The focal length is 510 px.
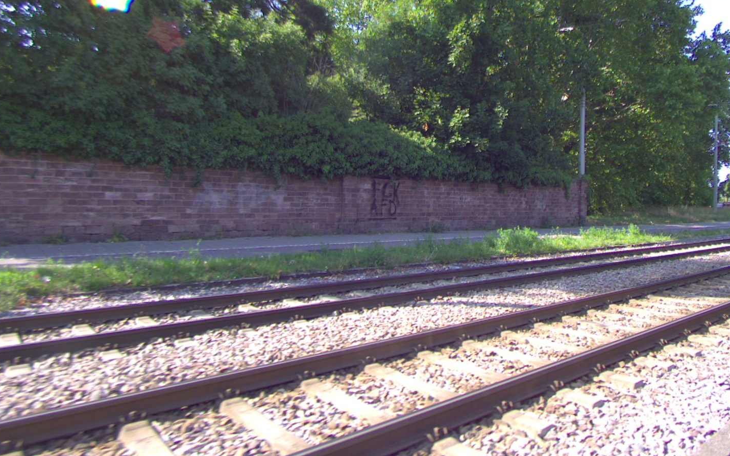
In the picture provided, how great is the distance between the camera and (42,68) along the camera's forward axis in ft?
38.6

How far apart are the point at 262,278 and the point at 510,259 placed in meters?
6.52

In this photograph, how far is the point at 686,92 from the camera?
25.3 meters

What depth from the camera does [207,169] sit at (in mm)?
14325

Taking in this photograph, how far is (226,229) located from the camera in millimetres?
14700

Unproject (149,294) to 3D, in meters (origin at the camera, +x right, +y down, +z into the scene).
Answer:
(-3.17, 0.94, 7.74)

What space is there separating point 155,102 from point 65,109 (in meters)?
2.17

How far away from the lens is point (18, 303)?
689 cm

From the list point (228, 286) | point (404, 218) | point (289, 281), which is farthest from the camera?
point (404, 218)

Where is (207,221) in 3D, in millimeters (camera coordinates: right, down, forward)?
(-4394, -188, 14435)

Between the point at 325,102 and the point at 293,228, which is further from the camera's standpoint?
the point at 325,102

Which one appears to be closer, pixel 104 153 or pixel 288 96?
pixel 104 153

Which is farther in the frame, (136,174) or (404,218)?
(404,218)

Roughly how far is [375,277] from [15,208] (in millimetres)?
8784

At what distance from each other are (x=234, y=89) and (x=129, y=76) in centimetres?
287

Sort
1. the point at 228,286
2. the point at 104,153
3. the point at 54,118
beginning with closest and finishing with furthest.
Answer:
the point at 228,286 < the point at 54,118 < the point at 104,153

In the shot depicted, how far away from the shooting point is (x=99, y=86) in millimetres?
12099

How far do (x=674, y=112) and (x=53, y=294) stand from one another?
2839 centimetres

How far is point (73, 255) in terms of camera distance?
10.4m

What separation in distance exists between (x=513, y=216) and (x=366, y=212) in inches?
304

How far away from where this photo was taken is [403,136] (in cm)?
1800

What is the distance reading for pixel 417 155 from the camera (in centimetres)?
1805

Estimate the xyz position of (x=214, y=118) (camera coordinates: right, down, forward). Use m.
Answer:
(-4.15, -2.93, 14.21)
